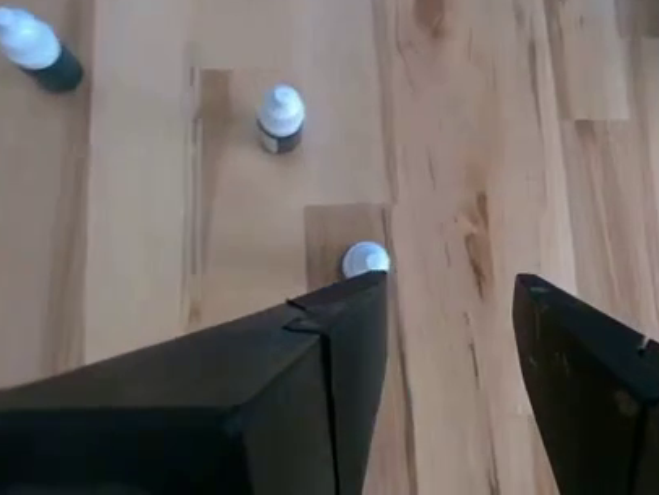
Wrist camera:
Prompt: wrist view, how much up or down to line the jaws with the white cap at (25, 34) (cm)?
Response: Viewed through the wrist-mounted camera, the white cap at (25, 34) is displaced vertically from the gripper's boresight by 4.7cm up.

Prompt: Still short of the white cap at (25, 34) after the jaws advance 6cm straight ahead?
Response: yes

